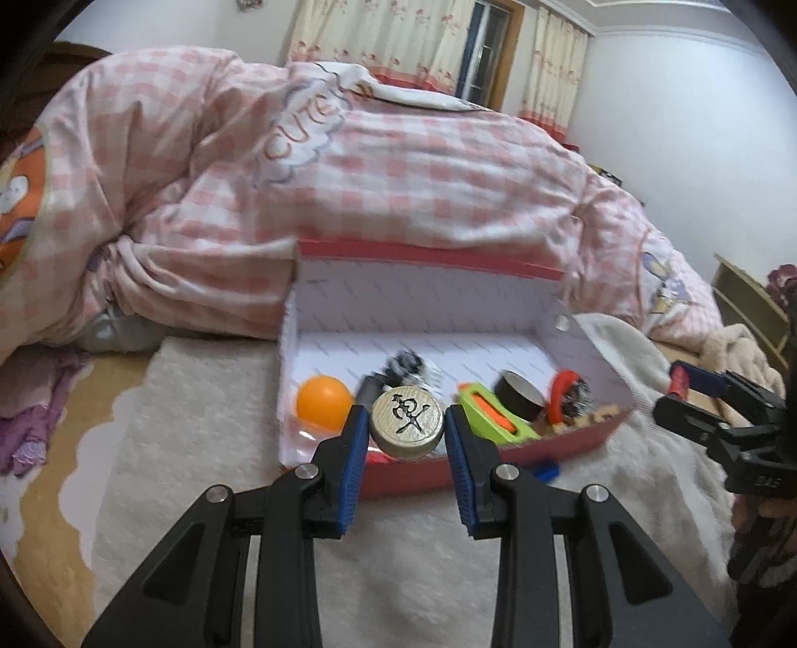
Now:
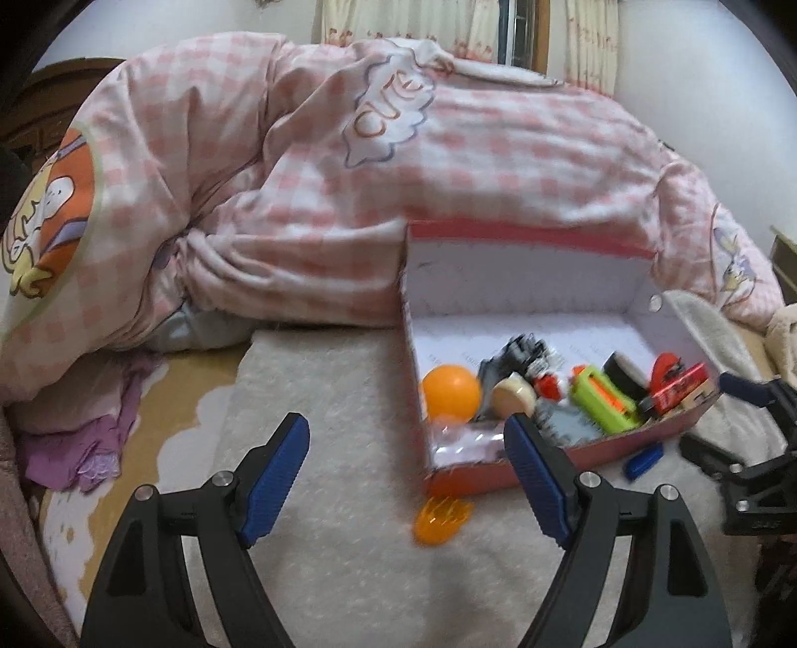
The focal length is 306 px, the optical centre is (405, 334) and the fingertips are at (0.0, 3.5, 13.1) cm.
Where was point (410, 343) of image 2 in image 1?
[280, 353]
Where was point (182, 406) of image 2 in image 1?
[101, 402]
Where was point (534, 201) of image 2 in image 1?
[423, 221]
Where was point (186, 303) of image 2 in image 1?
[111, 306]
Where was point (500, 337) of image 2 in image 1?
[389, 353]
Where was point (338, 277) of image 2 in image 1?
[235, 291]
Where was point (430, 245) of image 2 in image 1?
[318, 263]
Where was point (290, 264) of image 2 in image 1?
[195, 276]
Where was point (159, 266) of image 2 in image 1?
[91, 269]
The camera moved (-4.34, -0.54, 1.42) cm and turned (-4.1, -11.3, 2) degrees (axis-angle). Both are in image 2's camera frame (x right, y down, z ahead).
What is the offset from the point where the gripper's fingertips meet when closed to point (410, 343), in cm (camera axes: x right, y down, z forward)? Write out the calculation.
In image 1: (280, 353)
Lens distortion: too large to triangulate
Depth by eye ≈ 18.3 cm
Right of the camera = (x - centre x) · depth / focal length = (410 - 405) · 18.3 / 306 = 0.3 cm
Down from the camera = (y - centre y) · depth / focal length = (343 - 334) · 18.3 / 306 = 0.5 cm
From the fingertips = (right, down, depth) - fingertips = (0.3, 0.5, 18.3) - (0.0, 3.5, 13.1) = (0.3, -3.0, 5.2) cm
Would the fingertips close on that exact spot? no
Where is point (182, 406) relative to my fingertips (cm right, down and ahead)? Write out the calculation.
In image 1: (101, 402)
Lens distortion: too large to triangulate
Depth by eye ≈ 21.0 cm
Right of the camera ≈ -19.5 cm
Down from the camera ≈ 6.4 cm
From the fingertips = (right, down, depth) - fingertips = (-19.5, 6.4, 21.0) - (0.0, 3.5, 13.1) = (-19.5, 2.9, 7.9) cm
Would the fingertips close on that exact spot? no
